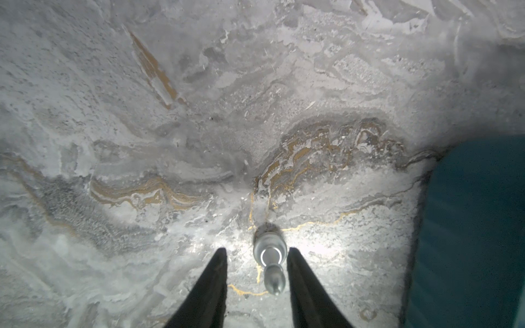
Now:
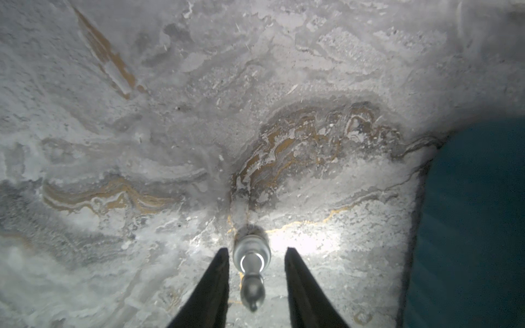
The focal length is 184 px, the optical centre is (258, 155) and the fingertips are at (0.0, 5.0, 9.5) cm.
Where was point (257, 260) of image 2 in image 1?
[276, 253]
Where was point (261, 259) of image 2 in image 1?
[279, 253]
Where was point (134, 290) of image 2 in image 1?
[162, 278]
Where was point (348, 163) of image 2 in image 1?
[357, 171]
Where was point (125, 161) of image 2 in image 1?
[162, 162]
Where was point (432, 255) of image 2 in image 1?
[432, 255]
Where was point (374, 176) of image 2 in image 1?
[380, 183]
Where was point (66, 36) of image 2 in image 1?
[121, 55]
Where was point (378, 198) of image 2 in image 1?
[383, 203]
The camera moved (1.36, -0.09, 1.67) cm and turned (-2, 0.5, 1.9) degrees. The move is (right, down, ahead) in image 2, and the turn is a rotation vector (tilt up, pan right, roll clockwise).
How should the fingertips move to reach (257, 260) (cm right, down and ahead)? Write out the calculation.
Match in image 1: (276, 253)
Lens distortion: small
Corrected for the turn = (276, 253) rotated by (2, -0.5, -1.9) degrees = (277, 244)
Disparity in x = 277 - 257 = 20 px
Pixels from centre = 277 - 258 = 19 px
Depth = (focal length · move right - pixels from centre · move ahead) / disparity = (184 · 1.36 - 19 · 1.67) / 20 = (250.24 - 31.73) / 20 = 218.51 / 20 = 10.9 cm
Right of the camera ≈ -0.1 cm
Down from the camera ≈ 5.9 cm
From the fingertips = (right, down, depth) - fingertips = (-0.1, 5.9, 10.9) - (0.0, 5.0, 9.5) = (-0.1, 0.9, 1.4) cm
Between the fingers? maybe
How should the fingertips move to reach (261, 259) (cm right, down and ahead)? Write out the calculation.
Match in image 1: (279, 253)
Lens distortion: small
Corrected for the turn = (279, 253) rotated by (2, -0.5, -1.9) degrees = (280, 244)
Disparity in x = 280 - 261 = 19 px
Pixels from centre = 280 - 258 = 22 px
Depth = (focal length · move right - pixels from centre · move ahead) / disparity = (184 · 1.36 - 22 · 1.67) / 19 = (250.24 - 36.74) / 19 = 213.5 / 19 = 11.2 cm
Right of the camera ≈ 0.2 cm
Down from the camera ≈ 6.0 cm
From the fingertips = (right, down, depth) - fingertips = (0.2, 6.0, 11.2) - (0.0, 5.0, 9.5) = (0.2, 1.0, 1.7) cm
Between the fingers? maybe
